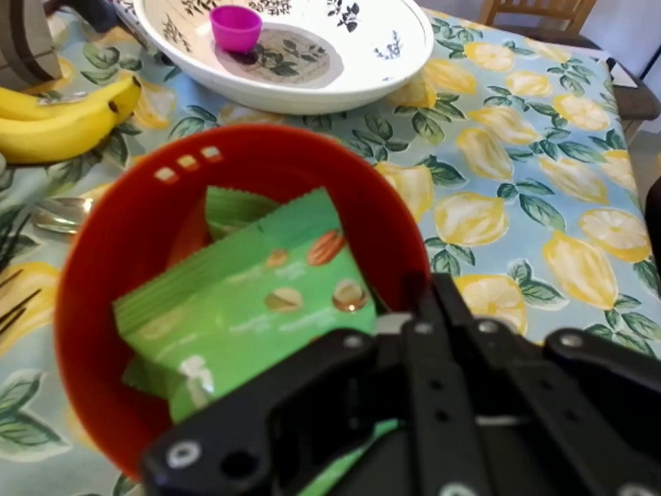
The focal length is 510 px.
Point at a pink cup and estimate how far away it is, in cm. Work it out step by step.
Pixel: (237, 28)
Edge pixels: (212, 29), (261, 29)
Size in the image = 261 - 212 = 49 px
Physical size: about 5.5 cm
Distance from the camera = focal length * physical size / size in the image = 510 * 5.5 / 49 = 57.2 cm
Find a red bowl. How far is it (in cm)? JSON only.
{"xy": [102, 331], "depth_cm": 15.8}
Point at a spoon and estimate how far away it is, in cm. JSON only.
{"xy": [61, 213], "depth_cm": 39.0}
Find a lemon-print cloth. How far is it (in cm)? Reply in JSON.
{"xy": [508, 200], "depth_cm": 53.0}
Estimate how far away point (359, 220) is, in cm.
18.3
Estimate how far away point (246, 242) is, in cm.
15.8
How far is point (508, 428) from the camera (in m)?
0.095
